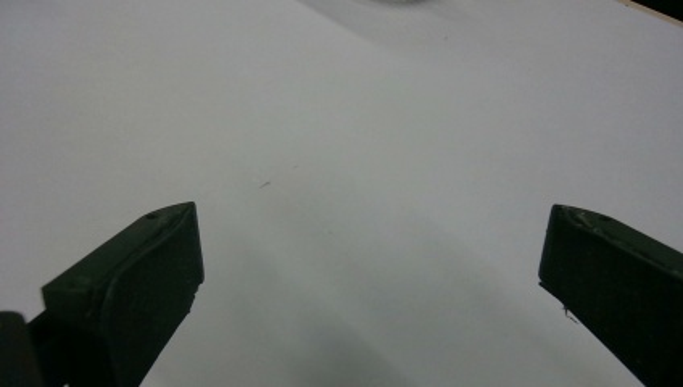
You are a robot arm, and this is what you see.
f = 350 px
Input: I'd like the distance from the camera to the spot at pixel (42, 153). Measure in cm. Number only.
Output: 17.5
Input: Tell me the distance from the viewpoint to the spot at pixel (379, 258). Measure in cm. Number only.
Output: 16.1
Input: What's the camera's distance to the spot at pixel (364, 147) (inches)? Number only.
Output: 7.8
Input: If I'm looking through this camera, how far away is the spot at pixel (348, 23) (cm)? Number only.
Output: 27.1
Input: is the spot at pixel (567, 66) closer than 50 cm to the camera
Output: yep
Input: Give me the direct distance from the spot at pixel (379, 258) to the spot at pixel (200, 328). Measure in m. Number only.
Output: 0.080
